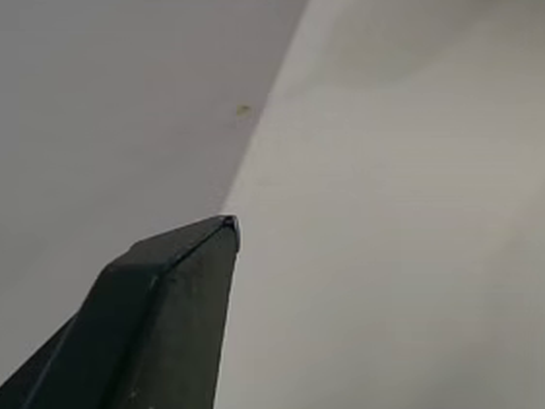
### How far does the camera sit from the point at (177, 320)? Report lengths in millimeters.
about 79 mm

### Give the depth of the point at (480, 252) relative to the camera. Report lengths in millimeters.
about 308 mm

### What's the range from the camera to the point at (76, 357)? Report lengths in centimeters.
about 6.9 cm

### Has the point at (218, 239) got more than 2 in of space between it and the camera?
yes

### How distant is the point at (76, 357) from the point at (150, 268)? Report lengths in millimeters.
about 13 mm

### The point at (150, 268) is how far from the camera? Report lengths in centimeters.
about 8.0 cm

